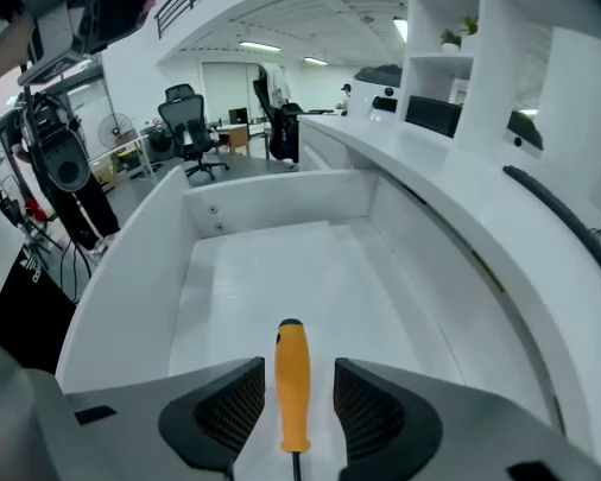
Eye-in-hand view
Are the camera and the surface at x=166, y=191 separated by more than 30 cm? no
Are the camera and the surface at x=212, y=346 separated by more than 30 cm? no
Are the camera and the surface at x=373, y=163 separated by more than 11 cm? yes
Are the camera and the surface at x=272, y=139 separated by more than 60 cm? yes
Are the camera and the surface at x=454, y=364 separated by more than 8.9 cm? yes
